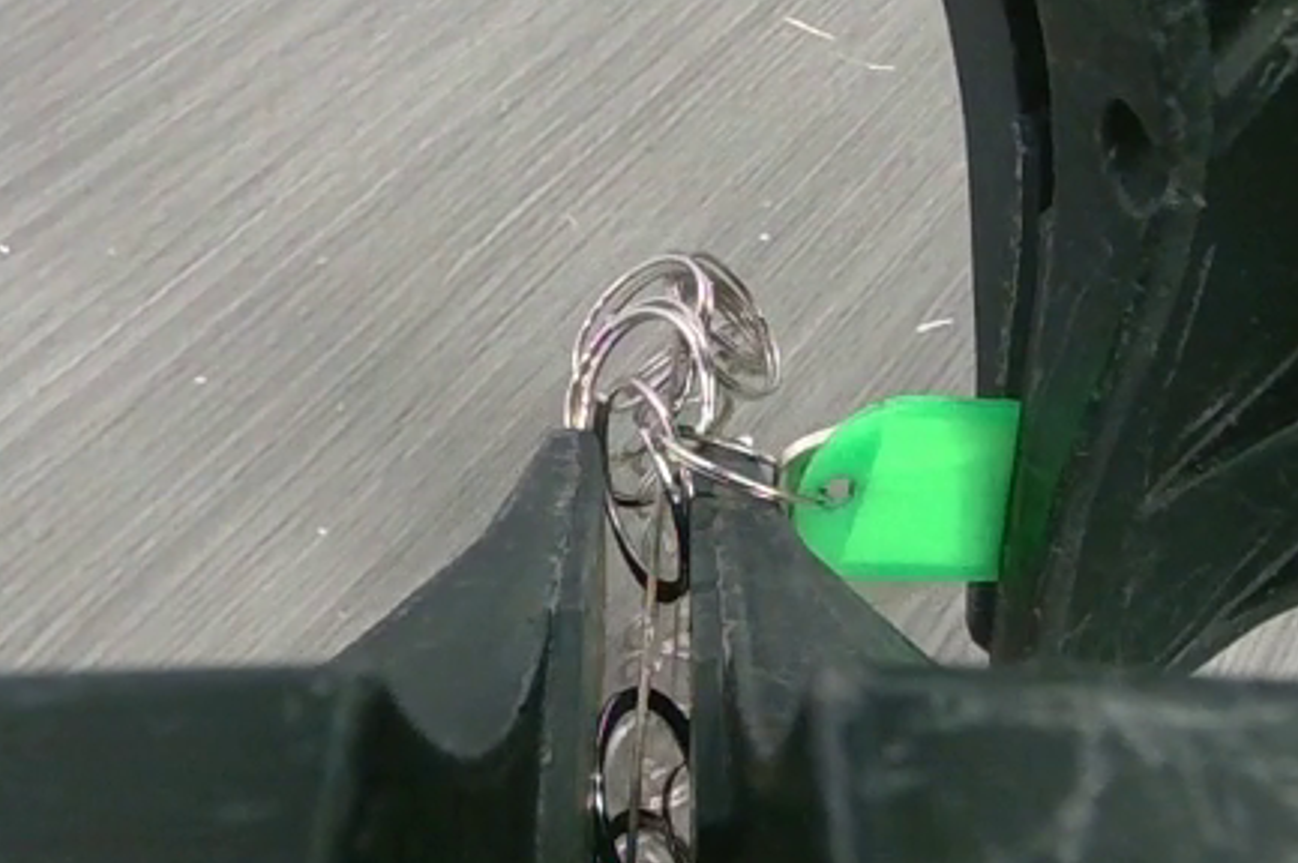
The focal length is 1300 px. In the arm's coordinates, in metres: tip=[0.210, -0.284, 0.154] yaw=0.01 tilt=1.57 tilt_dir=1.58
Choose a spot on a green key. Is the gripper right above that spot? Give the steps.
Green key: pixel (912, 486)
Spot straight below the gripper: (619, 851)
Error right in the image ~ 0.027 m
Error up in the image ~ -0.012 m, after correcting for the viewing angle (in raw pixels, the point is above the landing spot)
Image right, in the arm's axes = (cos(yaw), sin(yaw)) = (cos(0.01), sin(0.01)) = (1.000, 0.010)
Image up, in the arm's axes = (-sin(yaw), cos(yaw)) = (-0.010, 1.000)
Move = error right * image right + error up * image up = 0.027 * (1.000, 0.010) + (-0.012) * (-0.010, 1.000) = (0.027, -0.012) m
New position = tip + move = (0.210, -0.284) + (0.027, -0.012) = (0.237, -0.296) m
Distance to move = sqrt(0.027**2 + (-0.012)**2) = 0.030 m
Lined up (within 0.02 m)? 0.030 >= 0.02, so no
